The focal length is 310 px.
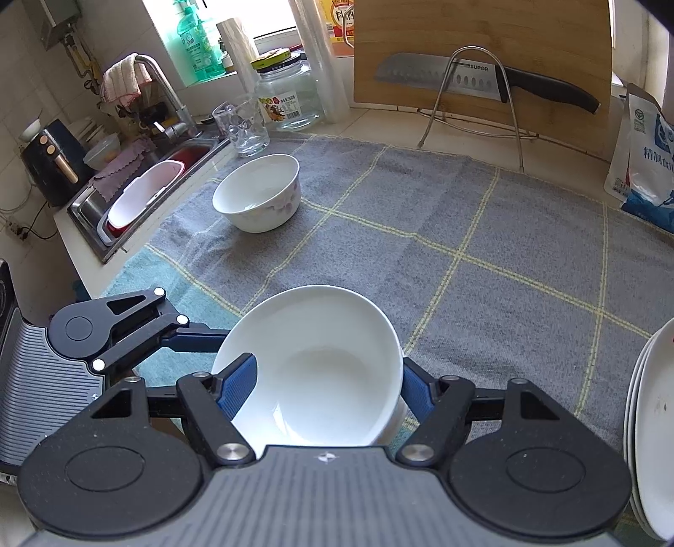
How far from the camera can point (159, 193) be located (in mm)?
519

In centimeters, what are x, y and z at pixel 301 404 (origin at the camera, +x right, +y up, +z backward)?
(-1.3, -6.1, -15.8)

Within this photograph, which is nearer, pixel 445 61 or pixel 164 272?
pixel 445 61

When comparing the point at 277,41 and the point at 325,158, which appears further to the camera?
the point at 277,41

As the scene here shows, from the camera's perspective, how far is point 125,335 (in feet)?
0.522

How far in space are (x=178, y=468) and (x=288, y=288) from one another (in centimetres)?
24.6

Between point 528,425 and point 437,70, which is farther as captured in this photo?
point 437,70

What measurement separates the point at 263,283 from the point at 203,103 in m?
0.737

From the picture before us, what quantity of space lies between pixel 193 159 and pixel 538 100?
0.634 metres

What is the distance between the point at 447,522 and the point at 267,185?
15.15 inches

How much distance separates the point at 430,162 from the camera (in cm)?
35.3

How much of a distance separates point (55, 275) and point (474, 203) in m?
1.985

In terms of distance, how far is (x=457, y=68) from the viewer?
0.282 metres

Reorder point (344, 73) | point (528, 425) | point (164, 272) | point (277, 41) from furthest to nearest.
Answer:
point (277, 41) → point (344, 73) → point (164, 272) → point (528, 425)

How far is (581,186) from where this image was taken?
27.3 cm

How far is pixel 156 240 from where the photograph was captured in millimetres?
413

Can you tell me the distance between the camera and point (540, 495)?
0.121ft

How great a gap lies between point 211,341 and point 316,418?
77 mm

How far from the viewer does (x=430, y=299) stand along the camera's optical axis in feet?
0.820

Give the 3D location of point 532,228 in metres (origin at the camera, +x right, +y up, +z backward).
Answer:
(0.206, 0.061, -0.261)

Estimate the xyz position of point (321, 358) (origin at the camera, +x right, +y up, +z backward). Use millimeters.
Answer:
(-3, -38, -167)

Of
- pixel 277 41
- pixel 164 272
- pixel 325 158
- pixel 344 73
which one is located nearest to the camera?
pixel 164 272

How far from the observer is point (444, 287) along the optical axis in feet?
0.831
